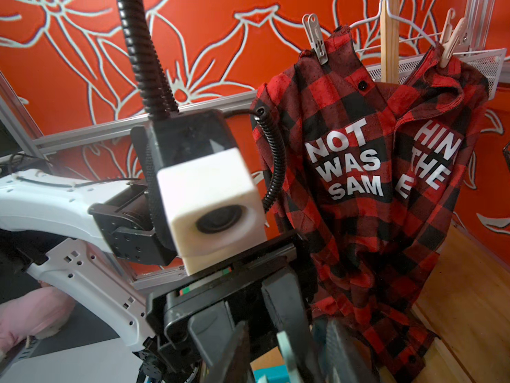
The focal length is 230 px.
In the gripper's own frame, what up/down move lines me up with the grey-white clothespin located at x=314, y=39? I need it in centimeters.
13 cm up
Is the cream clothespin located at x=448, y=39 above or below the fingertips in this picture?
above
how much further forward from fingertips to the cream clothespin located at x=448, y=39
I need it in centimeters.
34 cm
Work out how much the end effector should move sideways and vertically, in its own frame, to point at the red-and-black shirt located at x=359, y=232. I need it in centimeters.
13 cm right, then 16 cm down
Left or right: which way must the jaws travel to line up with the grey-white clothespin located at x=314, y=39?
right
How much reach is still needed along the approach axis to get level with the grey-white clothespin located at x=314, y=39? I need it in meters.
0.29 m
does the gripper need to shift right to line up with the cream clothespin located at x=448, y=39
yes
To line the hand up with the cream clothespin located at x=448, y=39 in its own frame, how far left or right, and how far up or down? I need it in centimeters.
23 cm right, then 13 cm up
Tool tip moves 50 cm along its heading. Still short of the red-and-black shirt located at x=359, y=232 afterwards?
no
